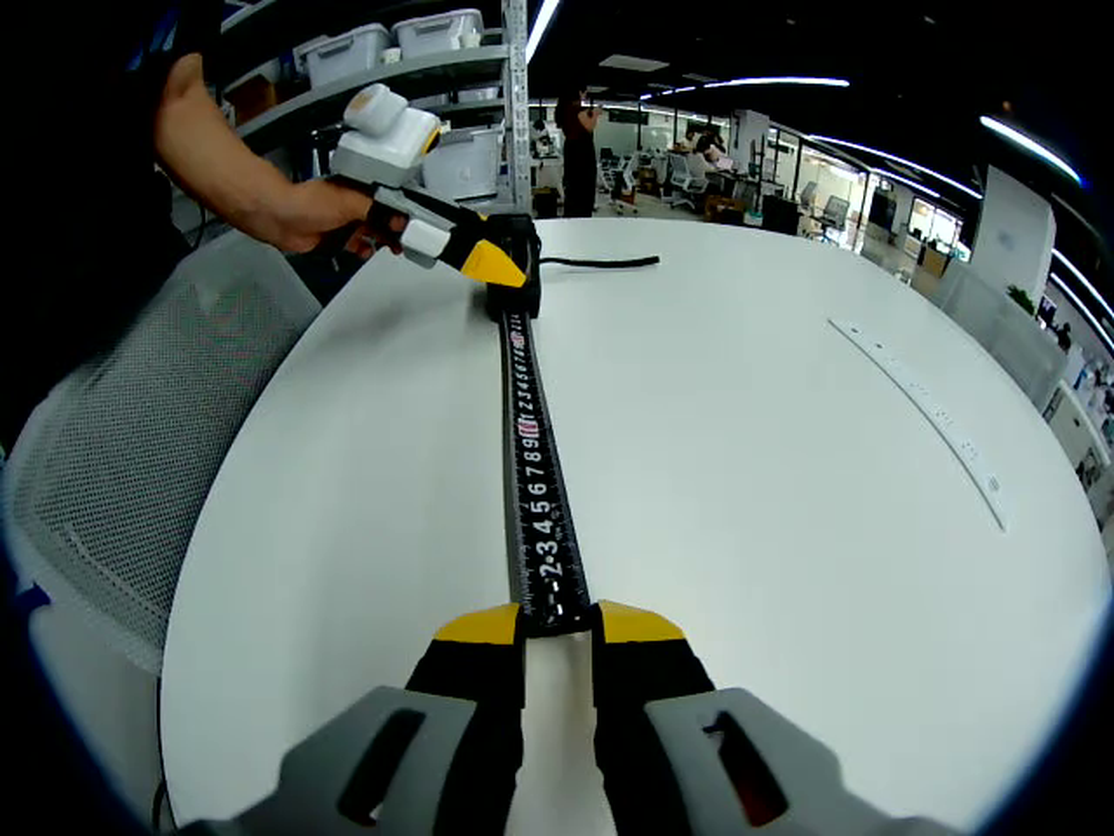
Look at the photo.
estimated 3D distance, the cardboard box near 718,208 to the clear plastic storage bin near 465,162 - 3.833m.
